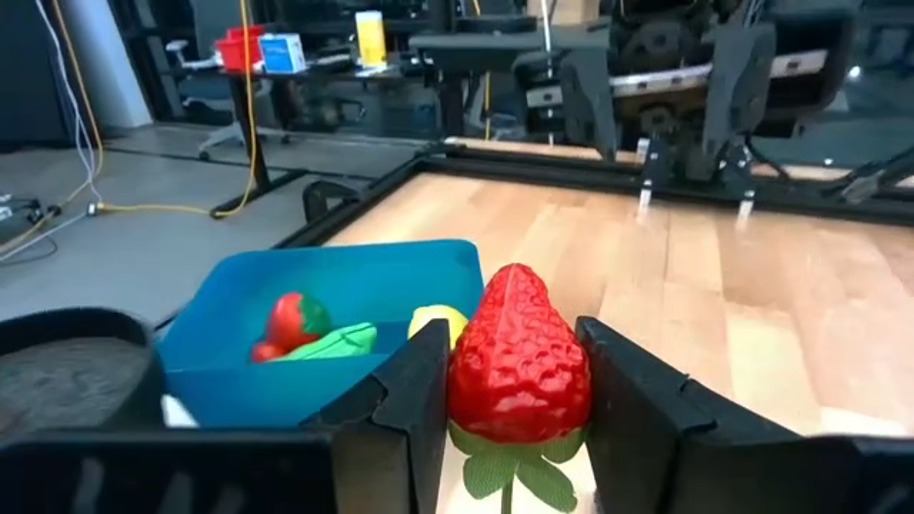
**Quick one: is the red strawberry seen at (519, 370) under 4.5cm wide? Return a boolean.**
True

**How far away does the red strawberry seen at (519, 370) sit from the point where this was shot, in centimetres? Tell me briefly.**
The camera is separated from the red strawberry seen at (519, 370) by 8.1cm.

